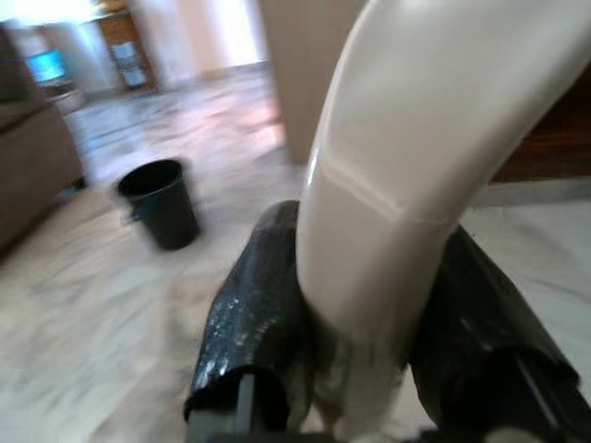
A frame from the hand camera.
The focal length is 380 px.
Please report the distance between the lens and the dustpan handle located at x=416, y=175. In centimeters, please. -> 8.7 cm, roughly.
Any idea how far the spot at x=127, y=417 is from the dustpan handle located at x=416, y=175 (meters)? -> Looks like 1.059 m.
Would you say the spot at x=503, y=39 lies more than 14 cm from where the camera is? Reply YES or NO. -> NO
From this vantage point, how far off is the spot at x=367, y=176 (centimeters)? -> About 9.4 cm from the camera.
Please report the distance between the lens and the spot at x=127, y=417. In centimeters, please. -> Depth: 91.1 cm.
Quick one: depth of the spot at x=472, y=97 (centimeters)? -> Somewhere near 7.9 cm.
